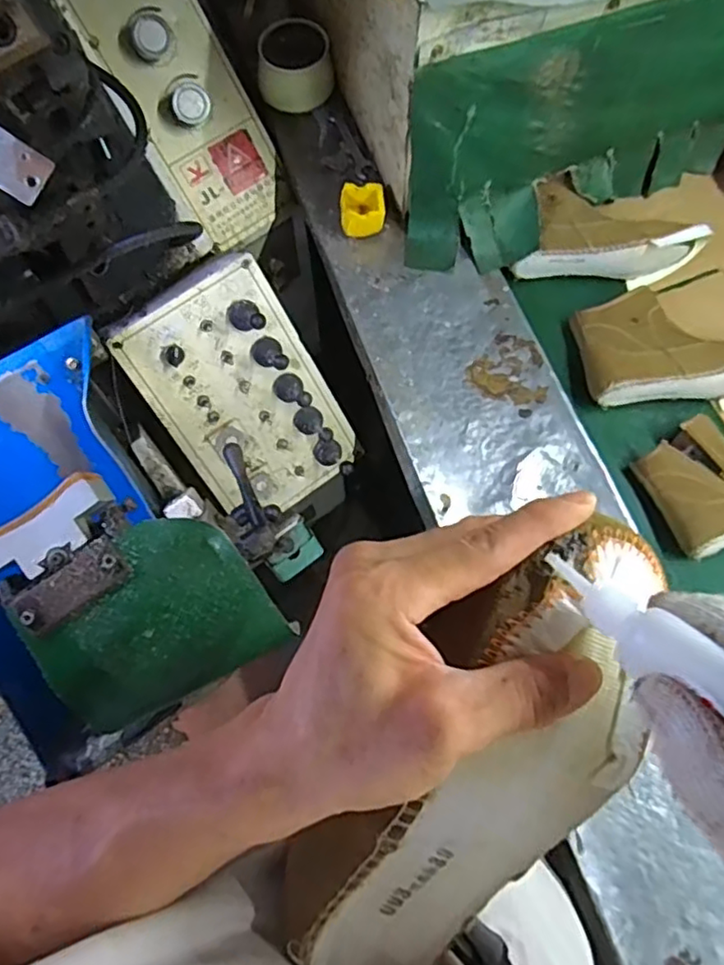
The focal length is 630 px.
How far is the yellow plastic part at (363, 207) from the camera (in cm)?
93.1
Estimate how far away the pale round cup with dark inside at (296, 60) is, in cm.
101.9
